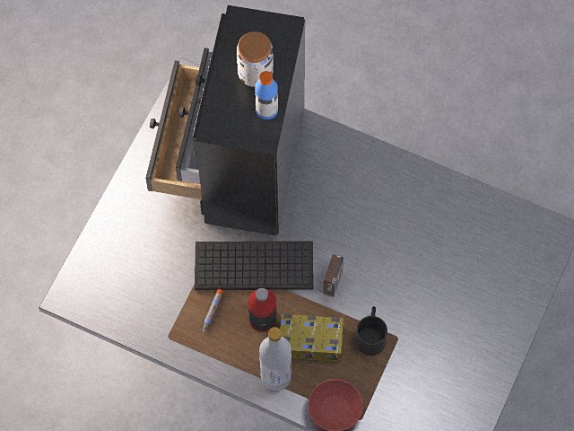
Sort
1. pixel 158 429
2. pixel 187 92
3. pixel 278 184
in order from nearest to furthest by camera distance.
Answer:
1. pixel 278 184
2. pixel 187 92
3. pixel 158 429

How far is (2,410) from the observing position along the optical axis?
501.2 centimetres

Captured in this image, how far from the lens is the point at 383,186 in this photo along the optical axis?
4.514 m

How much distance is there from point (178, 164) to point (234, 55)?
0.309m

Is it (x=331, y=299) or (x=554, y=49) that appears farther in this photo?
(x=554, y=49)

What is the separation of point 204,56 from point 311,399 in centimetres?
90.1

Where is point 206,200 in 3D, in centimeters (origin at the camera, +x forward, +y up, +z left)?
(434.1, 3.7, 20.1)

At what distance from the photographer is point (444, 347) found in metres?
4.328

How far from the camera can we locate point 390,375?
4.298 metres

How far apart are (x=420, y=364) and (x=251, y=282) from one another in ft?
1.549

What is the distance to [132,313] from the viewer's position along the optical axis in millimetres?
4370

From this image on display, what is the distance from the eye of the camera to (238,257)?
4417 millimetres

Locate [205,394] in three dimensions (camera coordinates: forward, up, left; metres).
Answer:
(5.029, -0.519, 0.236)

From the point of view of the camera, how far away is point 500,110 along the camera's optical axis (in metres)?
5.410

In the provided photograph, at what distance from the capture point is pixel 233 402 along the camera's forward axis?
5.018 m

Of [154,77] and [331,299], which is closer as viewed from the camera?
[331,299]

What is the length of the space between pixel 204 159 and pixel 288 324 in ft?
1.572
